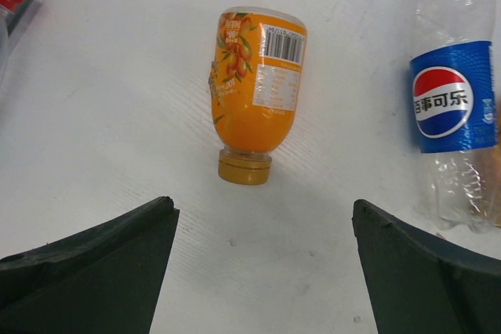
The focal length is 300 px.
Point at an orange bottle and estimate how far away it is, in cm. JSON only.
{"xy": [256, 64], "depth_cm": 19.0}
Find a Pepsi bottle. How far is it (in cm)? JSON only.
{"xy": [462, 170], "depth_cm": 23.1}
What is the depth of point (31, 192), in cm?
24.2
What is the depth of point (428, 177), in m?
0.270
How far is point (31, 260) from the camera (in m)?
0.071
